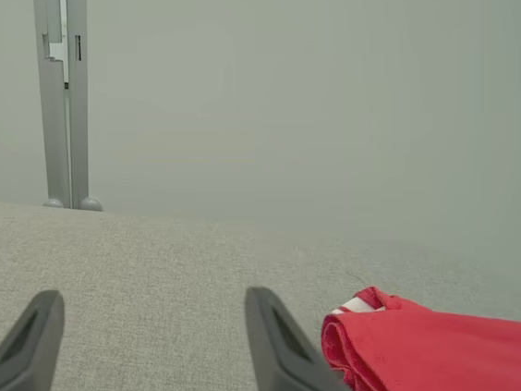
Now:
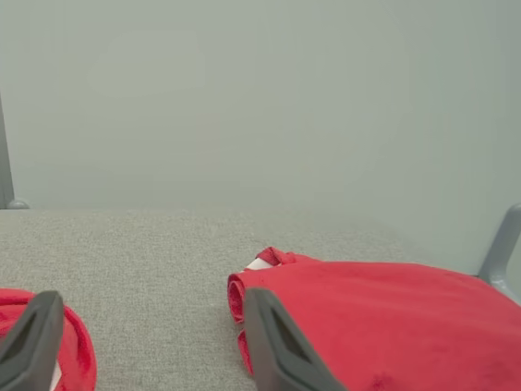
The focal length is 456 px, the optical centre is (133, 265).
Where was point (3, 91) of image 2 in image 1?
[90, 89]
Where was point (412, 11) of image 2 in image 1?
out of view
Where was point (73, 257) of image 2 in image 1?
[152, 270]
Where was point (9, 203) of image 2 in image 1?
[83, 201]
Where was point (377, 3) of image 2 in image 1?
[499, 24]
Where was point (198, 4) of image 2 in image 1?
[300, 13]
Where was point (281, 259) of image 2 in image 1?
[384, 302]
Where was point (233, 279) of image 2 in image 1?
[331, 320]
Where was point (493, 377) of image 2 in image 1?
out of view
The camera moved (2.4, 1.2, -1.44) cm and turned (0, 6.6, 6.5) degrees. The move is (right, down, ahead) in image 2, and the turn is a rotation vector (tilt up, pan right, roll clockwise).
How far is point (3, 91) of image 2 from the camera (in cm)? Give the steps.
In image 1: (90, 89)
Lens distortion: small
Corrected for the turn = (90, 89) rotated by (0, -6.6, -6.5) degrees = (16, 95)
Shift in x = 16 − 3 = 13 px
Pixels from centre = 16 − 133 = -117 px
Depth = (focal length × move right − pixels from centre × move ahead) / shift = (456 × 2.4 − (-117) × (-1.44)) / 13 = (1094.4 − 168.48) / 13 = 925.92 / 13 = 71.2 cm
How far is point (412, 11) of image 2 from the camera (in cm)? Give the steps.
In image 1: out of view, so can't triangulate
Estimated depth ≈ 66.8 cm
